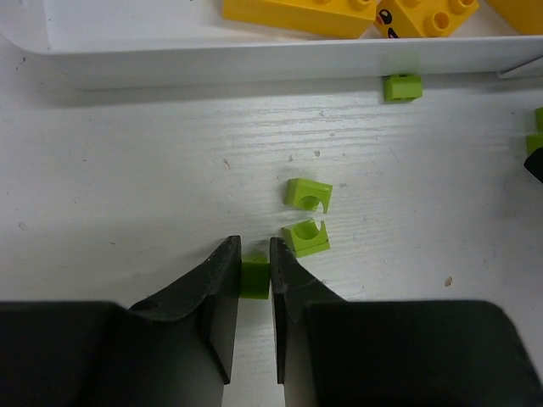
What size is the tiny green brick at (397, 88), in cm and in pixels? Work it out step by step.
Real size ≈ 1.8 cm
Edge pixels: (384, 88), (422, 88)
Size in the image = 422 - 384 = 38 px
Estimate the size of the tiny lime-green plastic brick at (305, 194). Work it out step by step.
Real size ≈ 2.0 cm
Edge pixels: (287, 190), (329, 200)
Size in the image = √((329 - 287)² + (200 - 190)²) = 43 px
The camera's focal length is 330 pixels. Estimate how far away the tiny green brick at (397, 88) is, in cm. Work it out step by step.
Distance from the camera = focal length · real size / size in the image = 330 · 1.8 / 38 = 15.6 cm
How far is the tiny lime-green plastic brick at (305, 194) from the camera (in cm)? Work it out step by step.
Distance from the camera = focal length · real size / size in the image = 330 · 2.0 / 43 = 15.3 cm
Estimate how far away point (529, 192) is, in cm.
18.2
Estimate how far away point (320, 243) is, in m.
0.14
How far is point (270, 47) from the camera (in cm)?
11.5
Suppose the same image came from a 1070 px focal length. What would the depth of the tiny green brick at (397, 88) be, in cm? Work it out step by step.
Distance from the camera = focal length · real size / size in the image = 1070 · 1.8 / 38 = 50.7 cm
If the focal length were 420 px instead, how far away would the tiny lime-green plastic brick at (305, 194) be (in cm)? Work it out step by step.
Distance from the camera = focal length · real size / size in the image = 420 · 2.0 / 43 = 19.5 cm
